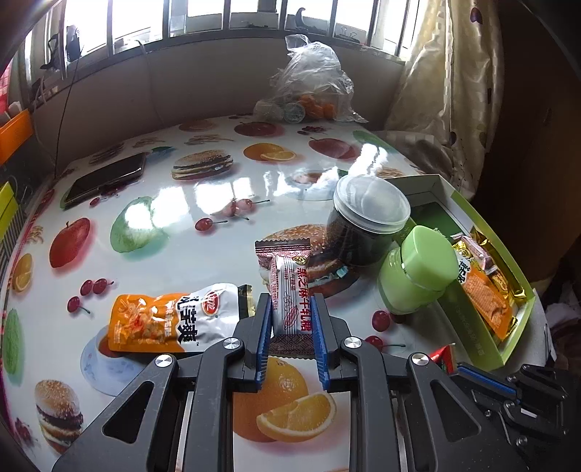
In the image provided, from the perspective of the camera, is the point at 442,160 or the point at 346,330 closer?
the point at 346,330

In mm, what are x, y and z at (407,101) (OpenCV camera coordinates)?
(394, -470, 551)

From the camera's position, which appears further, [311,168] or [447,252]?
[311,168]

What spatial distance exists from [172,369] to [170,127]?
1.653 ft

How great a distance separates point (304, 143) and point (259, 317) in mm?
344

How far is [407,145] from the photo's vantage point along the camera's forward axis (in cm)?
55.2

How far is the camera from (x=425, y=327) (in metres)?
0.17

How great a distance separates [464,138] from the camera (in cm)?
45.4

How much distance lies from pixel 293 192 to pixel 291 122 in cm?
25.5

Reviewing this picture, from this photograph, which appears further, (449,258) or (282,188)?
(282,188)

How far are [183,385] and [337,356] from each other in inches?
2.29

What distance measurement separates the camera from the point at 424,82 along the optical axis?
0.49 m

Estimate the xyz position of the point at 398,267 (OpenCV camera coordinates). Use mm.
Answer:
(84, 18, 155)

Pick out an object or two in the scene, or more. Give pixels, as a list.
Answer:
- crumpled clear plastic bag (312, 80)
- clear plastic lid (367, 218)

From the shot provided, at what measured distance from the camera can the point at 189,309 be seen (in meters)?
0.14

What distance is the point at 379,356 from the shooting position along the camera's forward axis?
2.71 inches

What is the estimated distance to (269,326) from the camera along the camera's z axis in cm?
9.8

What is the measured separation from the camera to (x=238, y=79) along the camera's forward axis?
1.365 feet
